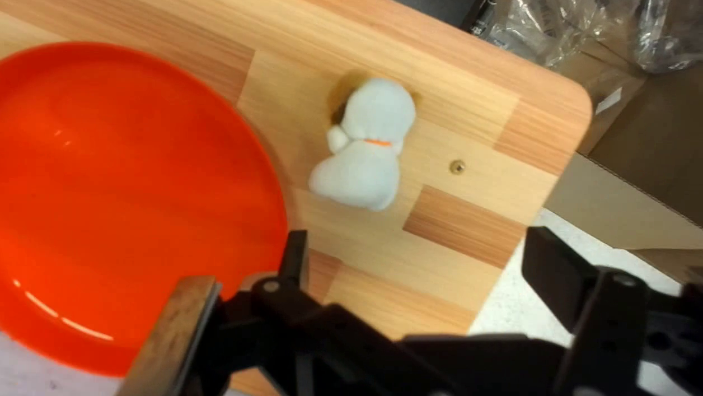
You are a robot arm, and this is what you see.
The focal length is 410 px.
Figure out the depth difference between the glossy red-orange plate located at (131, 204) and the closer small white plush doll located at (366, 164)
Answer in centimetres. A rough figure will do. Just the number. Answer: 3
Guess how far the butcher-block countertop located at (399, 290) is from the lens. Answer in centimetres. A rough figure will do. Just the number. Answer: 25
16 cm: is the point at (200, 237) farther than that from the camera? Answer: yes
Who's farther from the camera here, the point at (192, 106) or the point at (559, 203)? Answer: point at (559, 203)
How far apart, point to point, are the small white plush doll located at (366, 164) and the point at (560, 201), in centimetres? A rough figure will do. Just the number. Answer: 56
